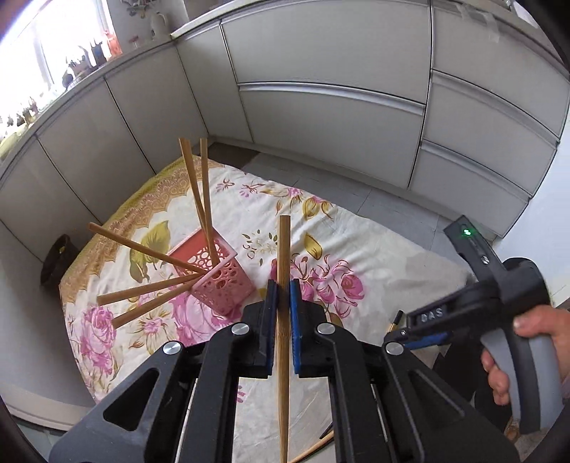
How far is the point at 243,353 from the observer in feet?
0.240

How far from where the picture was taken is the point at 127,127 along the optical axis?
2.480 ft

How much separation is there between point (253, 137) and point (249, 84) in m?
0.288

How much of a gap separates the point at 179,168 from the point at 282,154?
565mm

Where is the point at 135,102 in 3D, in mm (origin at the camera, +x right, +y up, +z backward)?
(-713, 624, -722)

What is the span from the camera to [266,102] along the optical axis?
2.522 ft

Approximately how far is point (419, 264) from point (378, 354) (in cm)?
27.5

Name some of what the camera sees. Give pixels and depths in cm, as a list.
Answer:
- floral cloth (356,249): 32.8 cm
- pink perforated holder (221,281): 25.8 cm
- light wooden chopstick (284,249): 12.7 cm

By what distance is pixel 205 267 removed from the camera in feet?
1.007

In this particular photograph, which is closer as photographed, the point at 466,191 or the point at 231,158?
the point at 466,191

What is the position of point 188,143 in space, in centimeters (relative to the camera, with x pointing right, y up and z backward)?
(-11.9, 11.0, -23.5)

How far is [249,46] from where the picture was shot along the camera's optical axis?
575mm

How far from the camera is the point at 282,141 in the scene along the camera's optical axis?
897 mm

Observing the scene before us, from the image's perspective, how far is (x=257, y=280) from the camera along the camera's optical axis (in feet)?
1.076

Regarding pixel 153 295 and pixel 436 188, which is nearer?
pixel 153 295

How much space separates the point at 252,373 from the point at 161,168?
4.055ft

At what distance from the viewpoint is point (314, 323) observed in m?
0.090

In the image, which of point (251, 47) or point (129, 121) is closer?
point (251, 47)
